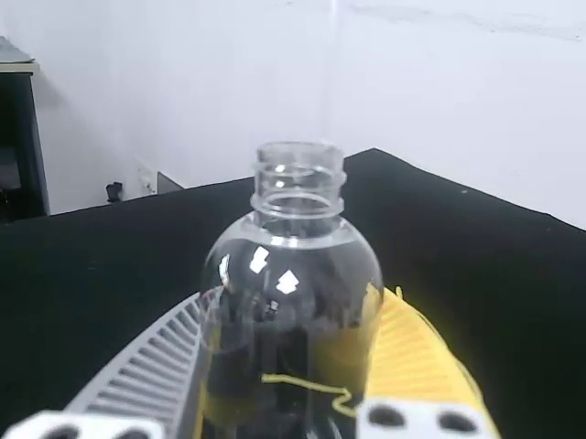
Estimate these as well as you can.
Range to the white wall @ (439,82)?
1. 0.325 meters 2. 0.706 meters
2
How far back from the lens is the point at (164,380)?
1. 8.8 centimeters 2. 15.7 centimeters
1
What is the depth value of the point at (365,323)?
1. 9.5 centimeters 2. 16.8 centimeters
1
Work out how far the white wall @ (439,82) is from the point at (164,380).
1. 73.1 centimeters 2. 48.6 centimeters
1
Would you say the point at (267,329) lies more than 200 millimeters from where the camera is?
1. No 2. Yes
1
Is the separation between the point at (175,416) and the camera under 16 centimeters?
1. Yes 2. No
1
